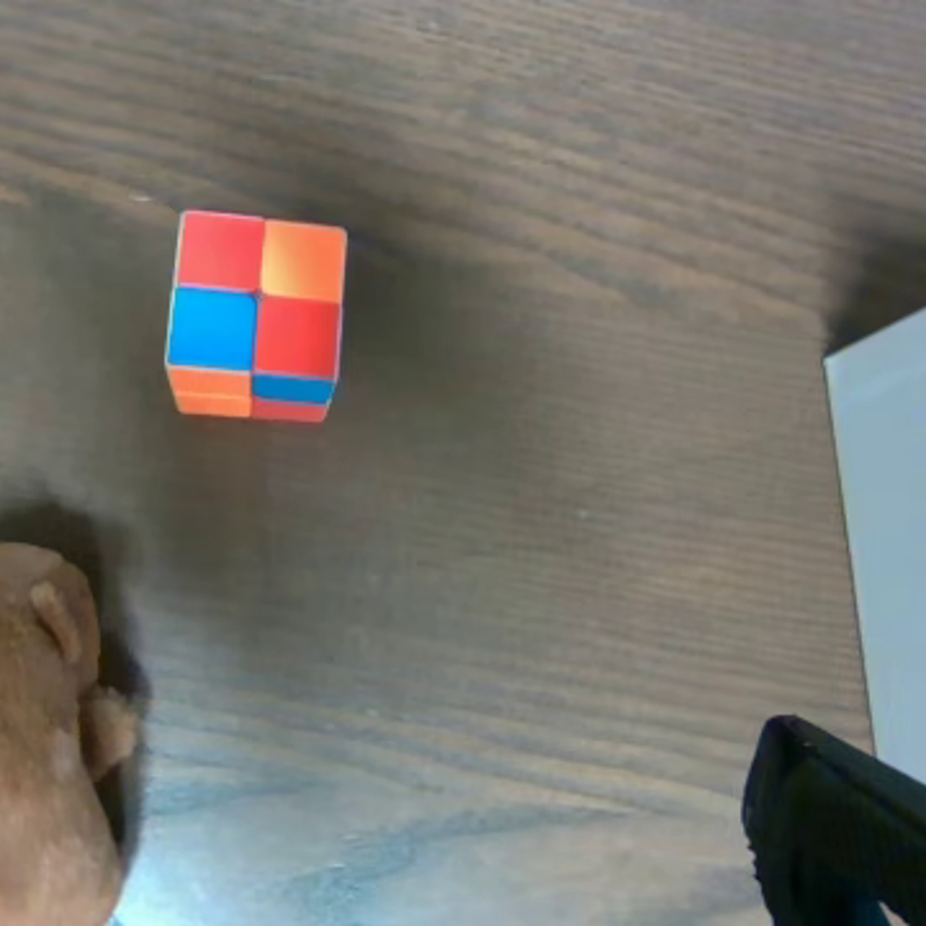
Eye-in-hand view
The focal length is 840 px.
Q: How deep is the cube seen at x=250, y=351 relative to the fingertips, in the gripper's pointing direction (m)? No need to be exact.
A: 0.16 m.
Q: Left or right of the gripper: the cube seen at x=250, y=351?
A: Left.
